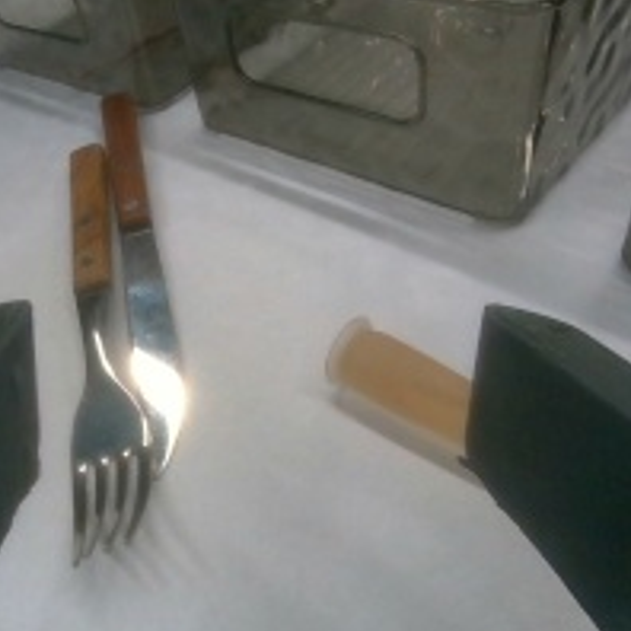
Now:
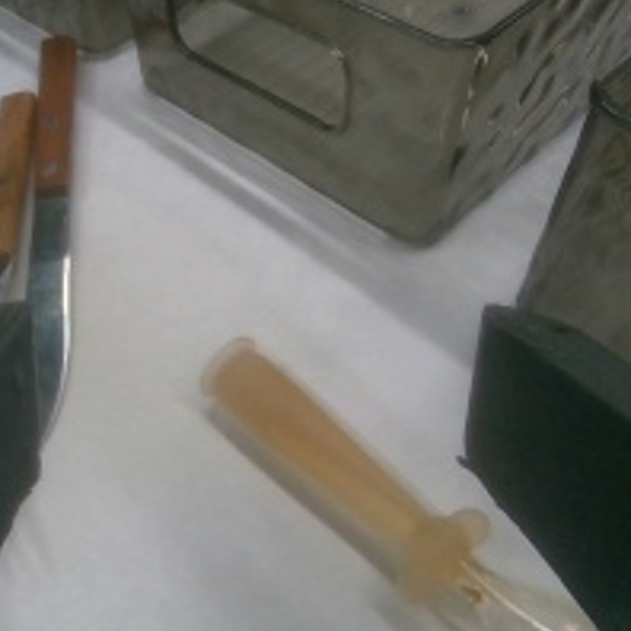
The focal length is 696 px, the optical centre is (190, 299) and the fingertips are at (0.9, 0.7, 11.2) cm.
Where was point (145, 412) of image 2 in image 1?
[269, 408]
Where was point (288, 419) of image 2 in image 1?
[424, 386]
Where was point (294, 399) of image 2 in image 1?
[426, 368]
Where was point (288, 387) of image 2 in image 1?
[417, 357]
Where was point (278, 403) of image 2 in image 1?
[410, 373]
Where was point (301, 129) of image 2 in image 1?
[374, 131]
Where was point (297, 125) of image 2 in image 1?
[371, 128]
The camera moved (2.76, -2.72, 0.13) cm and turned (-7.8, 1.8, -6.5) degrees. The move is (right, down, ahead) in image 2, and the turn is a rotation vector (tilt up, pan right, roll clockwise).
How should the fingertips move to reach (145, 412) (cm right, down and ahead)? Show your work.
Match in image 1: (269, 408)
Lens distortion: small
Corrected for the turn = (269, 408) rotated by (7.8, -1.8, 6.5) degrees = (239, 319)
Shift in x = 239 - 145 = 94 px
Pixels from centre = 239 - 190 = 49 px
Depth = (focal length * move right - pixels from centre * move ahead) / shift = (696 * 2.76 - 49 * 0.13) / 94 = (1920.96 - 6.37) / 94 = 1914.59 / 94 = 20.4 cm
Right of the camera = (x - centre x) * depth / focal length = (145 - 190) * 20.4 / 696 = -1.3 cm
Down from the camera = (y - centre y) * depth / focal length = (412 - 299) * 20.4 / 696 = 3.3 cm
Offset = (right, down, depth) - fingertips = (-1.3, 3.3, 20.4) - (0.9, 0.7, 11.2) = (-2.2, 2.6, 9.2) cm
Would closing now pinch that exact spot? no
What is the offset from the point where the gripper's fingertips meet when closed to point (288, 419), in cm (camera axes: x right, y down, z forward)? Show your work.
Match in image 1: (424, 386)
Lens distortion: small
Corrected for the turn = (424, 386) rotated by (7.8, -1.8, 6.5) degrees = (392, 315)
Shift in x = 392 - 288 = 104 px
Pixels from centre = 392 - 190 = 202 px
Depth = (focal length * move right - pixels from centre * move ahead) / shift = (696 * 2.76 - 202 * 0.13) / 104 = (1920.96 - 26.26) / 104 = 1894.7 / 104 = 18.2 cm
Right of the camera = (x - centre x) * depth / focal length = (288 - 190) * 18.2 / 696 = 2.6 cm
Down from the camera = (y - centre y) * depth / focal length = (419 - 299) * 18.2 / 696 = 3.1 cm
Offset = (right, down, depth) - fingertips = (2.6, 3.1, 18.2) - (0.9, 0.7, 11.2) = (1.7, 2.4, 7.0) cm
Would closing now pinch that exact spot? no
